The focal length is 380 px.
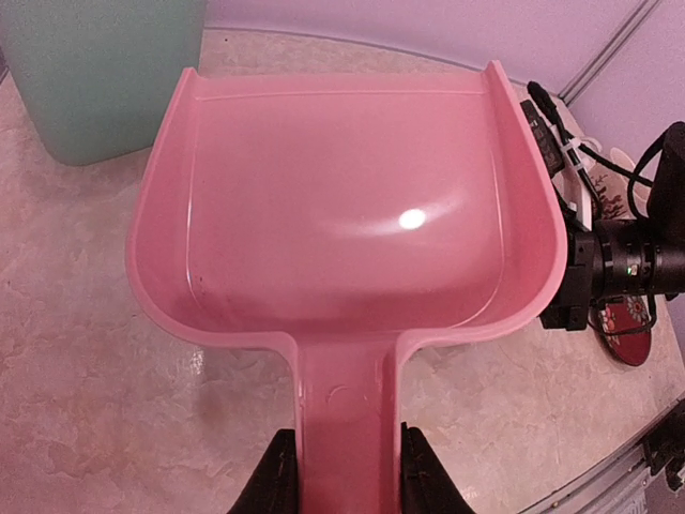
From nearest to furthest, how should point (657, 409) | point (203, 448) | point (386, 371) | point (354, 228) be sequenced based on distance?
point (386, 371) < point (354, 228) < point (203, 448) < point (657, 409)

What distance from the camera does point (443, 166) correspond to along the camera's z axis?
13.8cm

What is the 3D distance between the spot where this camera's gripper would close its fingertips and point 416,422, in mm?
256

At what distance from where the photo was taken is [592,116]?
0.753 m

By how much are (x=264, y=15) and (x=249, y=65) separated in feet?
0.451

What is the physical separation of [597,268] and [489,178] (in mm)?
134

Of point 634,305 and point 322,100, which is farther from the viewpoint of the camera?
point 634,305

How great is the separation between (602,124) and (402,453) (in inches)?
38.14

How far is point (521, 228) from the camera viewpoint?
4.82 inches

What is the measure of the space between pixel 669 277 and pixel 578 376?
257 mm

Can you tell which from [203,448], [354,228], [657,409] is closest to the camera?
[354,228]

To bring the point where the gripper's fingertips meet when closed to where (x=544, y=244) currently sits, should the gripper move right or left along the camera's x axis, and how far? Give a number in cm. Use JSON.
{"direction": "right", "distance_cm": 6.2}

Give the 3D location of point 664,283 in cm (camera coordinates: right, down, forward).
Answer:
(22.5, 1.8, 19.8)

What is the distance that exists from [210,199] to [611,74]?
96.9 cm

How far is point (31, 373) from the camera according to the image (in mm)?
234

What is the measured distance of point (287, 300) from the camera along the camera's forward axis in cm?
13.0

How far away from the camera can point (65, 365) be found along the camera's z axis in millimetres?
249

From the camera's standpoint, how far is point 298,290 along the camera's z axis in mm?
131

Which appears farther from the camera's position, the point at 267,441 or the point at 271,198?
the point at 267,441

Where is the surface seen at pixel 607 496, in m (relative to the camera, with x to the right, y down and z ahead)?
(0.338, 0.305, 0.332)

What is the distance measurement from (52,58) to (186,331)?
280 millimetres

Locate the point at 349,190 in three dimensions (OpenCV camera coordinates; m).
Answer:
(0.002, -0.025, 0.138)

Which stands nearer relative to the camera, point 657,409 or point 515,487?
point 515,487

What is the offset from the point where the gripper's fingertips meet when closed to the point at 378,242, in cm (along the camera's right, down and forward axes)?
(1.1, -5.6, 3.9)

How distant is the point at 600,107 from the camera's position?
723 millimetres

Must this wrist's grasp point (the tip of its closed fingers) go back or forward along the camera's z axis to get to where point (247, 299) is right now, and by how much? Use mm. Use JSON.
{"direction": "forward", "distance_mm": 36}

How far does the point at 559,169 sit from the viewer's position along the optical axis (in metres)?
0.212
